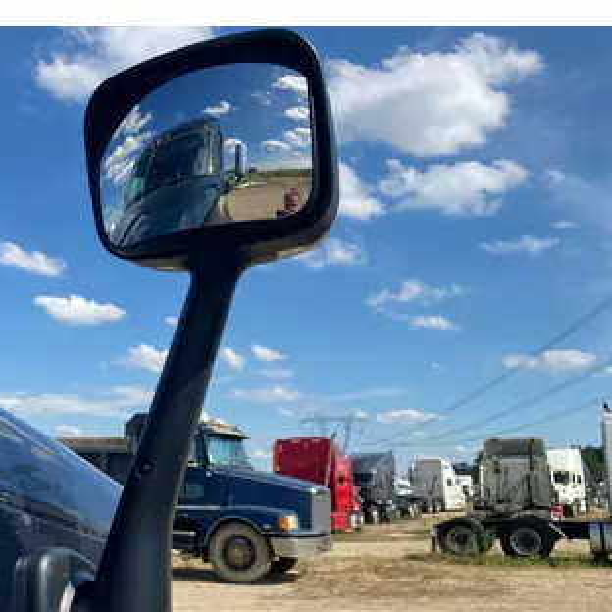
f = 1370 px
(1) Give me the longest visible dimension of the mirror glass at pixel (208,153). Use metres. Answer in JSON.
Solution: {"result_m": 0.25}
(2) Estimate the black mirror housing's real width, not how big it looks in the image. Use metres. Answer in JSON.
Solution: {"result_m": 0.29}
